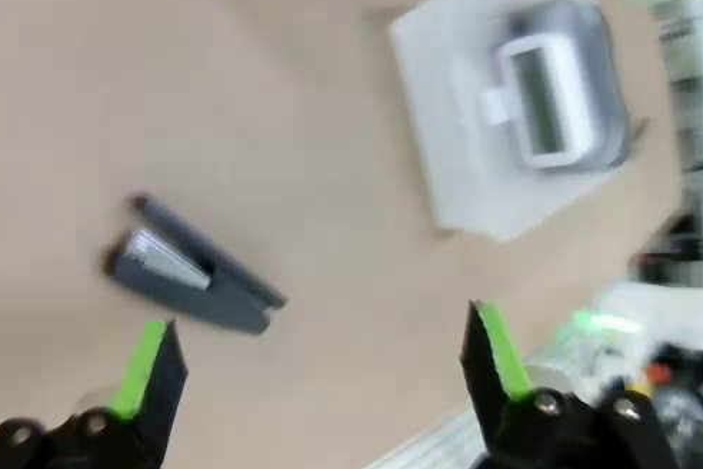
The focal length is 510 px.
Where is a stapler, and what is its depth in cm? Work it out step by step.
Position in the image: (190, 273)
Opposite edges: (179, 311), (213, 243)
Apparent size = sqrt((213 - 179)**2 + (311 - 243)**2) = 76 px
Real size ~ 4.8 cm
Depth = focal length * real size / apparent size = 510 * 4.8 / 76 = 32.2 cm
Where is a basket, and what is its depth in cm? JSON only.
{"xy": [445, 126], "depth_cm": 42.0}
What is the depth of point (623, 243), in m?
0.654
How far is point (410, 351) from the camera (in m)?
0.438
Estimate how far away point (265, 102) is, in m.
0.379
